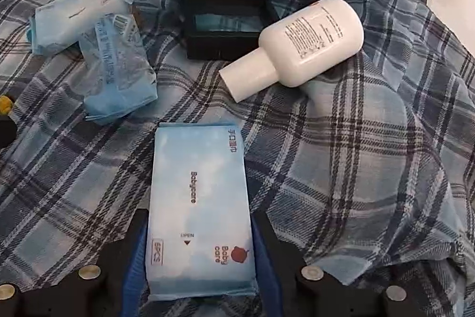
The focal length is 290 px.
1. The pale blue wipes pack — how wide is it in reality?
3.8cm
